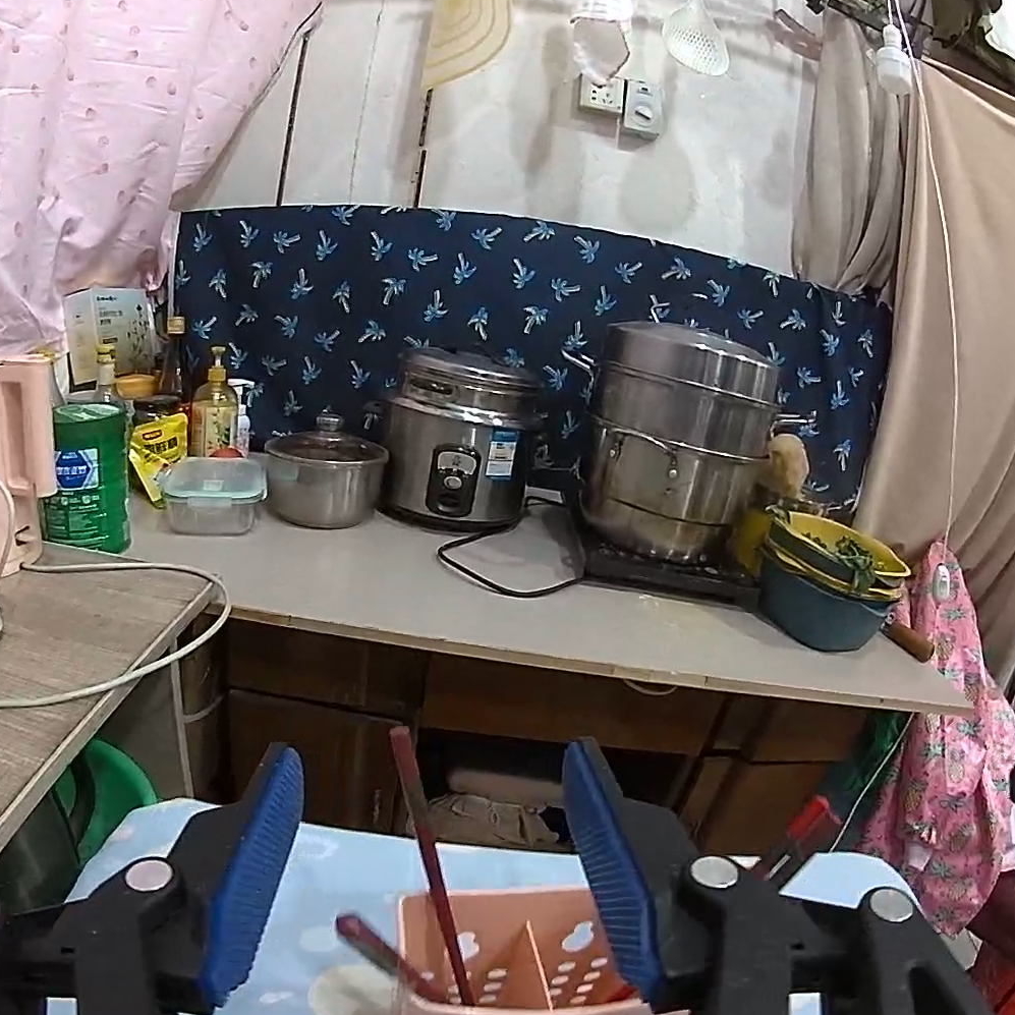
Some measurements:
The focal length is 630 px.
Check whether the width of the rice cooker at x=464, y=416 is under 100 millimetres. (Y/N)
N
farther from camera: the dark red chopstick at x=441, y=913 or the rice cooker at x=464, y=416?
The rice cooker
